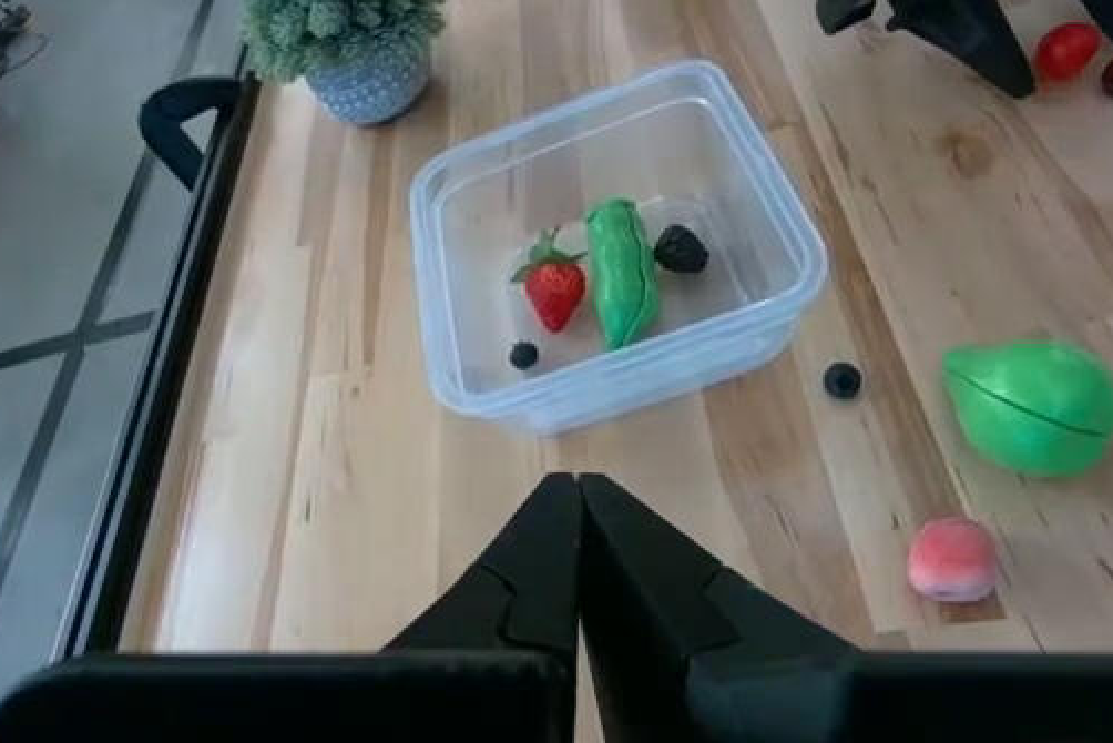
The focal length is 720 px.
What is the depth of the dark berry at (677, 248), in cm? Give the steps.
Actual span ≈ 2.7 cm
Endpoints: (658, 239), (706, 263)
Span in pixels = √((706 - 658)² + (263 - 239)²) = 54 px
Distance = focal length · actual span / span in pixels = 720 · 2.7 / 54 = 36.0 cm
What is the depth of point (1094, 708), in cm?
3.6
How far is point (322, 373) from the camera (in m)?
0.42
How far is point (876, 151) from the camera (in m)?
0.37
